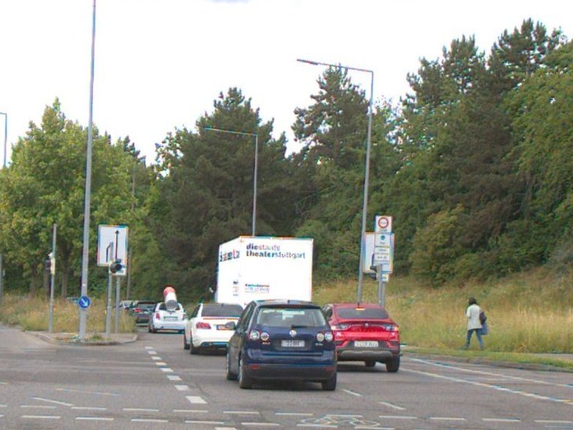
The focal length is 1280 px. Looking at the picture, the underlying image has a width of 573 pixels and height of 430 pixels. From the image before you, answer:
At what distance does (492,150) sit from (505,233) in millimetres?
4460

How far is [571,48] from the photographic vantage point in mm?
70987

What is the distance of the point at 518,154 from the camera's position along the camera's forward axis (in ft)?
236

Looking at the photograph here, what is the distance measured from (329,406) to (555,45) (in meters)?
55.9

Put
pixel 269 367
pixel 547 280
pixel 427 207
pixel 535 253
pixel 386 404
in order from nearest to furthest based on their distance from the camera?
pixel 386 404, pixel 269 367, pixel 547 280, pixel 535 253, pixel 427 207

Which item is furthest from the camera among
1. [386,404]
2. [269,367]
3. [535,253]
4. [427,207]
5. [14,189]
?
[427,207]

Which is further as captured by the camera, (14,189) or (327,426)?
(14,189)

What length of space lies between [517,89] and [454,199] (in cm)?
704

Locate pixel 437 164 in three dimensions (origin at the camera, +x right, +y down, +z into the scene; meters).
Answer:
(8.85, -2.78, 77.77)

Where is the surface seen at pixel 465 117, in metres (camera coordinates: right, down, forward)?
(10.68, -5.56, 79.43)

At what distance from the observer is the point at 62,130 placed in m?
62.7

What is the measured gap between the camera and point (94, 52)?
4285cm

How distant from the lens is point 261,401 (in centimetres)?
1956

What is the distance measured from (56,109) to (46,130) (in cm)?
151

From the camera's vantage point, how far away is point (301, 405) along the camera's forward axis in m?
19.0

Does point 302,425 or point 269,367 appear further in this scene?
point 269,367

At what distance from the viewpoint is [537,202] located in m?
69.9

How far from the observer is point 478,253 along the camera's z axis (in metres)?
69.7

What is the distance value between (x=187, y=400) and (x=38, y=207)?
1687 inches

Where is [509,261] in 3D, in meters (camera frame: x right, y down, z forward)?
(11.79, 2.44, 70.08)

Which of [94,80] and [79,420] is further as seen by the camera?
[94,80]

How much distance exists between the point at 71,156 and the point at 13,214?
151 inches

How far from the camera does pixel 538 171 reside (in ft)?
231
